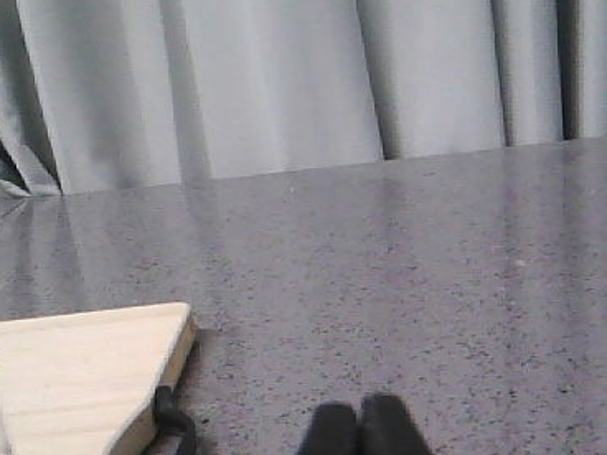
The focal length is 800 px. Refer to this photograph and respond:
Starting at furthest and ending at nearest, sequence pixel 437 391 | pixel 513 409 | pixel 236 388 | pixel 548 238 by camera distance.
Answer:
pixel 548 238
pixel 236 388
pixel 437 391
pixel 513 409

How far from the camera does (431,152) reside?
721 millimetres

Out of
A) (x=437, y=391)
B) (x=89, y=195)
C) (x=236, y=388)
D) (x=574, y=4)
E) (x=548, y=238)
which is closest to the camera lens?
(x=437, y=391)

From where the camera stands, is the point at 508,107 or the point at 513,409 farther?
the point at 508,107

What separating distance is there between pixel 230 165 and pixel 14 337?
0.362 m

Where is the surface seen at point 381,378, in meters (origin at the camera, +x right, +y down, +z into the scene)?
(0.034, 0.065, 0.347)

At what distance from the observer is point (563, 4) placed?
68.4 cm

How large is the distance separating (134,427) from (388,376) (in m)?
0.107

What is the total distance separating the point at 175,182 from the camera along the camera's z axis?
0.751 m

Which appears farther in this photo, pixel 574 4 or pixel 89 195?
pixel 89 195

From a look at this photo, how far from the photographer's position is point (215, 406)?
0.345 meters

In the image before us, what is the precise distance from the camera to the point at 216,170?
745mm

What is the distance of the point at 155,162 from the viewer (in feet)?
2.457

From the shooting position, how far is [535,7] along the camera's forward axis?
663 millimetres

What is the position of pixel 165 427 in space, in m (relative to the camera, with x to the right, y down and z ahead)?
(-0.056, 0.081, 0.333)

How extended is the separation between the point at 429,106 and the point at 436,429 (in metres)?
0.448

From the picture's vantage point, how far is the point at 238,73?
28.05 inches

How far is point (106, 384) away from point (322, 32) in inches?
16.60

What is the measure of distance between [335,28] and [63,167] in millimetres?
271

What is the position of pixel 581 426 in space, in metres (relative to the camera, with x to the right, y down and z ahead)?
(0.103, 0.073, 0.291)

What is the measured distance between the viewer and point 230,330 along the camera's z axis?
41.9cm

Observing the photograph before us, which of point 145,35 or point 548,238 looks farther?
point 145,35

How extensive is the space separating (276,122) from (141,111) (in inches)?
4.86
